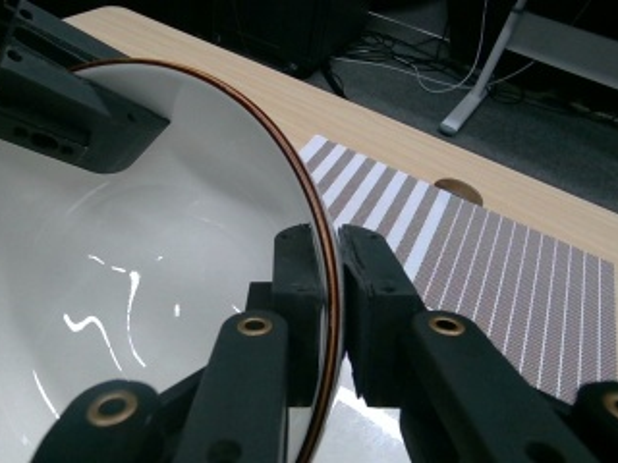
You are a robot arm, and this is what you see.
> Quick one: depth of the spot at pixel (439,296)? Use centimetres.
Roughly 32.7 centimetres.
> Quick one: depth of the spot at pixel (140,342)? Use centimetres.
Roughly 13.1 centimetres.
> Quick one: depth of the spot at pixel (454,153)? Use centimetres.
Roughly 46.8 centimetres.
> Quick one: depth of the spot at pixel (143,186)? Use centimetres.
Roughly 12.0 centimetres.
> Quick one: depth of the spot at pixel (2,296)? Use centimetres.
Roughly 11.4 centimetres.
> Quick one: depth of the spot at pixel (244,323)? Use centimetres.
Roughly 6.6 centimetres.
